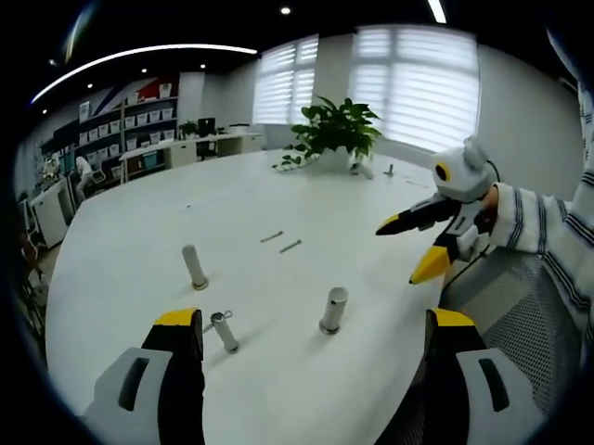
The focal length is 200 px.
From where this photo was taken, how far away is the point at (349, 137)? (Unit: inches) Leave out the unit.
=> 31.0
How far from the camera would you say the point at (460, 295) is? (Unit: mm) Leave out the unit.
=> 244
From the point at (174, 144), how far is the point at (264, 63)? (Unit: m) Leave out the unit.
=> 2.728
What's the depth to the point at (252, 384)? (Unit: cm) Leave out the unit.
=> 14.4
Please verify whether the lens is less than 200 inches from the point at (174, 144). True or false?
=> true
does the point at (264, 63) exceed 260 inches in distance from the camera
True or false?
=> false
